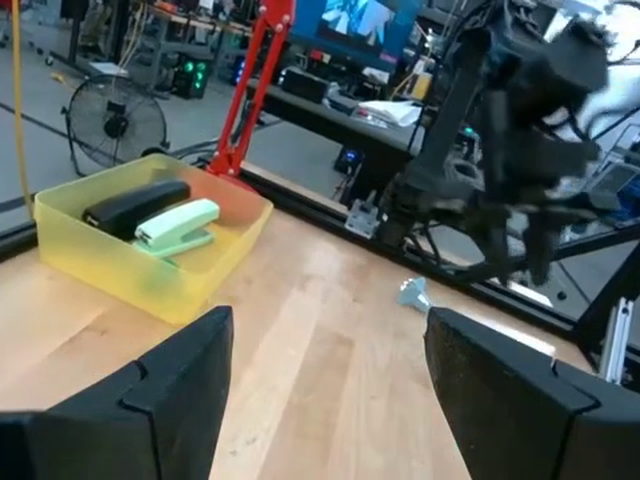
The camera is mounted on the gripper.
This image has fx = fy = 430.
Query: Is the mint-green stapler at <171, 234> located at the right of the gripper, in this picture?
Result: Nope
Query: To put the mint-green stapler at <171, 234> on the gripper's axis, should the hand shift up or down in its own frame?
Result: Down
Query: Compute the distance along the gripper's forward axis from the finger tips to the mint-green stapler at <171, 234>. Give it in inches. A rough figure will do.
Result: Roughly 15 inches
